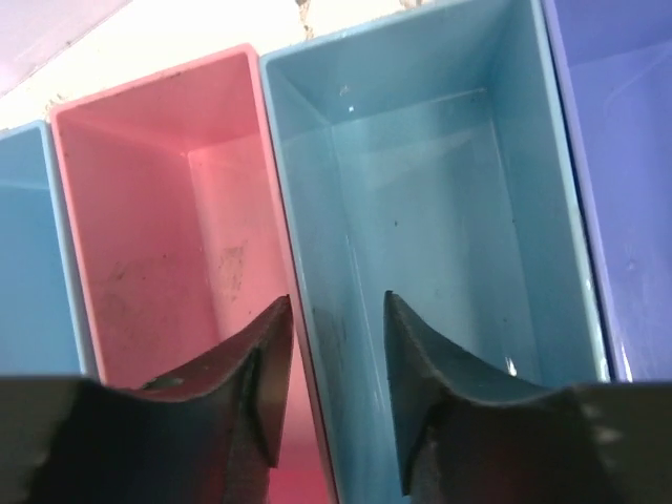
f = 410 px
- depth to the spot at 358,250 (centimetres): 18.3
- range to the spot at 58,288 (centimetres): 20.0
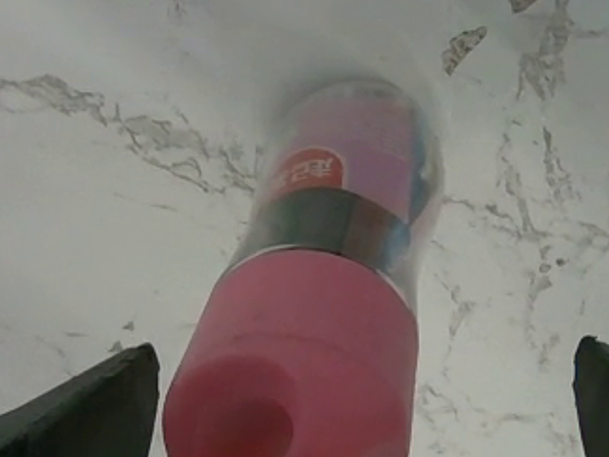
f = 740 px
- depth to the spot at 536,21 (centimetres): 19.6
- range to the spot at 188,25 (centimetres): 21.6
